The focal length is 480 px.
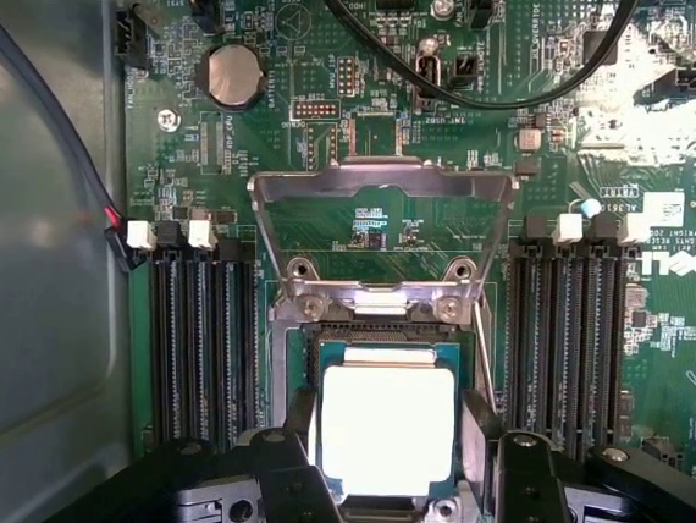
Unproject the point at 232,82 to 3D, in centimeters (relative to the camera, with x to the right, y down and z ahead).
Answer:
(-3.9, -6.1, 16.5)

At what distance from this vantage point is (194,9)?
0.509 feet

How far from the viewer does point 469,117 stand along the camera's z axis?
0.542 ft

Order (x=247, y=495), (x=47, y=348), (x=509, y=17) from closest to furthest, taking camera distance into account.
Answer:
(x=247, y=495) → (x=47, y=348) → (x=509, y=17)

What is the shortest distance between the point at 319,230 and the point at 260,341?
45mm

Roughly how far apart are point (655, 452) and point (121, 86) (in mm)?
224

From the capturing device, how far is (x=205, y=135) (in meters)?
0.171

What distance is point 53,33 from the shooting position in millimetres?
139

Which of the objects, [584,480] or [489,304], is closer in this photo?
[584,480]

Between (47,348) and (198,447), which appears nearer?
(198,447)

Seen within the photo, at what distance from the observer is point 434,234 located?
0.167 metres

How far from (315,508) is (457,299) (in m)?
0.096

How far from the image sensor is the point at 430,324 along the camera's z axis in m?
0.163

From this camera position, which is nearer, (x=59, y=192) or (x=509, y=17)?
(x=59, y=192)

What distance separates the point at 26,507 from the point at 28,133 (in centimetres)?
10.2

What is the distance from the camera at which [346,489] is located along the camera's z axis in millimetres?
146

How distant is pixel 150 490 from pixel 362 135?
0.410 ft

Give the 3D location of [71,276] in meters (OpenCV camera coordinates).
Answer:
(-0.085, 0.005, 0.147)

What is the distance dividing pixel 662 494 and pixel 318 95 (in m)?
0.146

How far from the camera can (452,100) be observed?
0.151 meters

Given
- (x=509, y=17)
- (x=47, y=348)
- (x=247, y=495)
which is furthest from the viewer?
(x=509, y=17)

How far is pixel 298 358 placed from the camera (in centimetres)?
17.1

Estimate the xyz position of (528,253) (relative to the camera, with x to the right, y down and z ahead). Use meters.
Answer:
(0.057, -0.002, 0.153)
